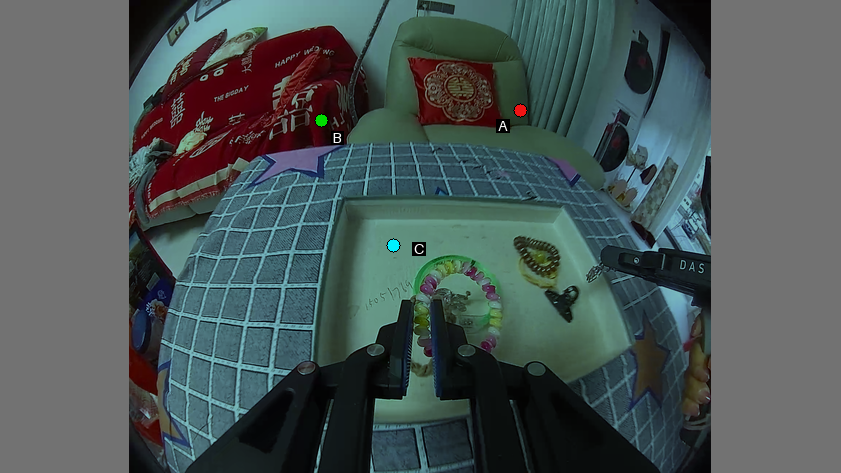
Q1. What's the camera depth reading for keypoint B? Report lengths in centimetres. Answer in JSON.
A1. {"value_cm": 61.9}

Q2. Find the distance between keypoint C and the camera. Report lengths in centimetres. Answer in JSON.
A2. {"value_cm": 23.4}

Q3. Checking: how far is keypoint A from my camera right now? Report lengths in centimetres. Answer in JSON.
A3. {"value_cm": 96.9}

